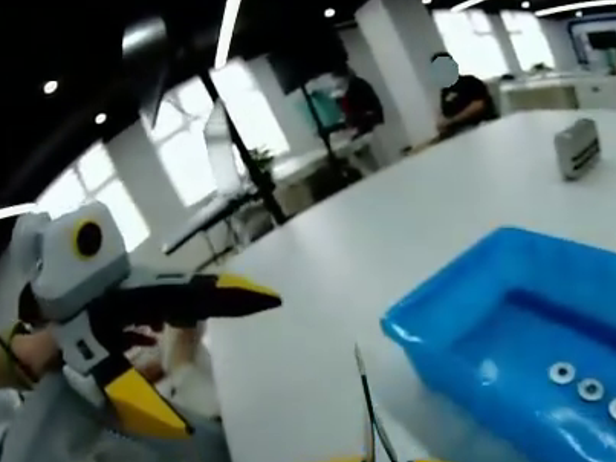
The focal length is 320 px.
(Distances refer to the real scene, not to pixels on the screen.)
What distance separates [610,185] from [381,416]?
0.393m

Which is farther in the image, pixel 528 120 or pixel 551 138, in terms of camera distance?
pixel 528 120

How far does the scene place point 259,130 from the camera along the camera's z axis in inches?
161.97

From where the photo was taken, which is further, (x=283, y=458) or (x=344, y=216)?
(x=344, y=216)

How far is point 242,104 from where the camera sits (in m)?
4.008

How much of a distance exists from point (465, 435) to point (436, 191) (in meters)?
0.429

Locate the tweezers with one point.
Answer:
[367, 422]

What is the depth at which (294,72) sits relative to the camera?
1808 millimetres

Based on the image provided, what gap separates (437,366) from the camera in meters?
0.141

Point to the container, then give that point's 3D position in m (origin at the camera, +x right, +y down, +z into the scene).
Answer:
(563, 354), at (0.148, 0.067, 0.136)

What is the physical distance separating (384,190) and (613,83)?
2.308 m

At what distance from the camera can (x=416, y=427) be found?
0.154 meters

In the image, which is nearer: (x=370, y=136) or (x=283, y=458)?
(x=283, y=458)

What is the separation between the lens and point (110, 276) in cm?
20.7

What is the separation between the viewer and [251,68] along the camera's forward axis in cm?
395.6

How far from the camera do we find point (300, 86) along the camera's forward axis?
182.9 centimetres

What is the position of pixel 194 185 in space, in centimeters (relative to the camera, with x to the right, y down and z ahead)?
(-144.7, -61.4, 395.0)

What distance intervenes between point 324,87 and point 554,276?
1.964m

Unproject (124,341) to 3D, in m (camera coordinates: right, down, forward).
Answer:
(-0.153, 0.077, 0.222)
